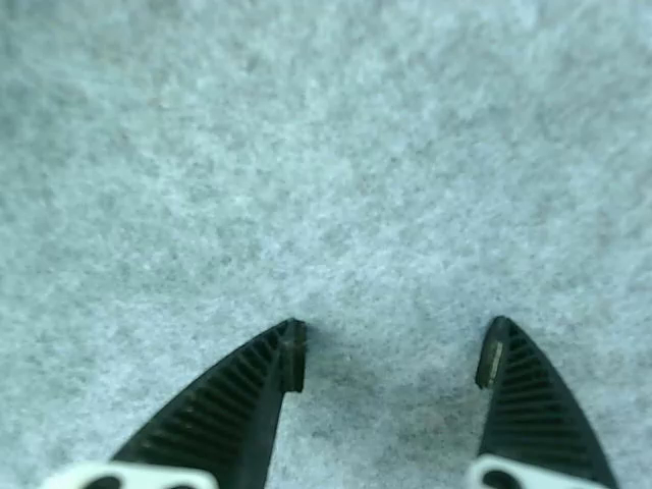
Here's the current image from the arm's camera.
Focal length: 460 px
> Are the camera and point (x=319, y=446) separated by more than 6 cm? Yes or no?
Yes.
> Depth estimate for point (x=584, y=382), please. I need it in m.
0.122 m.
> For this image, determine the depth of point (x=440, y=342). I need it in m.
0.117 m.
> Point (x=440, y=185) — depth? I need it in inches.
3.9 in.
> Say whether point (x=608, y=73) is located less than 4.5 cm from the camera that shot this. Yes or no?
No.
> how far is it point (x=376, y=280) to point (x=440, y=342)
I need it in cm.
2.5 cm.
